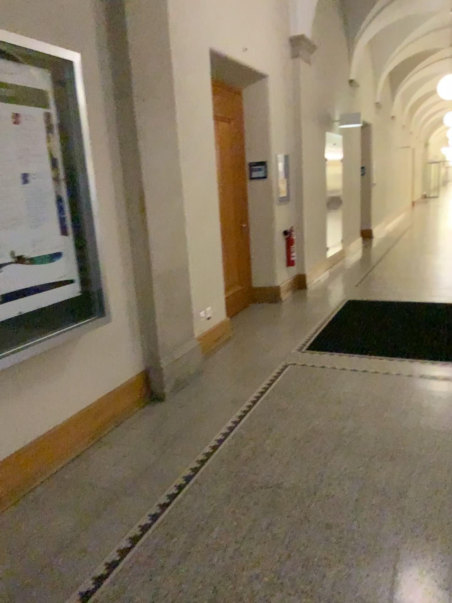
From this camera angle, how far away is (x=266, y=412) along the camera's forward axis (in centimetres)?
329

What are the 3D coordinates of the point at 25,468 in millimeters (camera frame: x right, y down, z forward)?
(-1026, 895, 2566)

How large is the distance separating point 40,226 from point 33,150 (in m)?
0.37

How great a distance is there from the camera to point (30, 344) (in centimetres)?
246

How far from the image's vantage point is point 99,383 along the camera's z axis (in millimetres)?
3145

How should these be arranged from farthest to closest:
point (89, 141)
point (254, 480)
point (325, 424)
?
point (325, 424) > point (89, 141) > point (254, 480)

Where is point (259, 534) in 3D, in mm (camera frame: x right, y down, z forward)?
(145, 1023, 2125)

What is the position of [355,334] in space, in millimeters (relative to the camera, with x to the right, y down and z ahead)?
(1279, 388, 4883)

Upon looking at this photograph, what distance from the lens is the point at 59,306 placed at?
269 cm

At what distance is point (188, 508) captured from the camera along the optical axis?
7.60 ft

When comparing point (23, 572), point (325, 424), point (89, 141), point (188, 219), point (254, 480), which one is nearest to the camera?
point (23, 572)

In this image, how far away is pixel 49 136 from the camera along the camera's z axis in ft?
8.43

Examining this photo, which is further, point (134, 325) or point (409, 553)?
point (134, 325)

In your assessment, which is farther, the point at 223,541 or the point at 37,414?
the point at 37,414

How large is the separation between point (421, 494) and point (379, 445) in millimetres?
479

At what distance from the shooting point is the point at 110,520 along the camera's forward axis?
7.46 feet

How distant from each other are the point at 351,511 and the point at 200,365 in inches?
85.9

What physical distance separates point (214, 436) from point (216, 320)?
5.78 ft

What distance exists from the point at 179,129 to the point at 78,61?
1.39 metres

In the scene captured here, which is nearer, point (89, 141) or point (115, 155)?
point (89, 141)

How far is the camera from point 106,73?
3.08m

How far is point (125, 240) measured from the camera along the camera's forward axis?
333cm

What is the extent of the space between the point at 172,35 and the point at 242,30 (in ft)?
5.23
